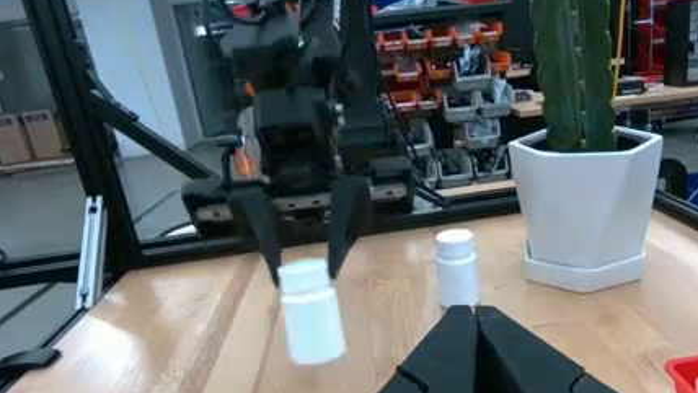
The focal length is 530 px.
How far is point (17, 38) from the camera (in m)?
4.532
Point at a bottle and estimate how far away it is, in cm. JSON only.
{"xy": [315, 341], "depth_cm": 41.3}
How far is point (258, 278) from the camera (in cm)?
64.6
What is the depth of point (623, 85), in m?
2.667
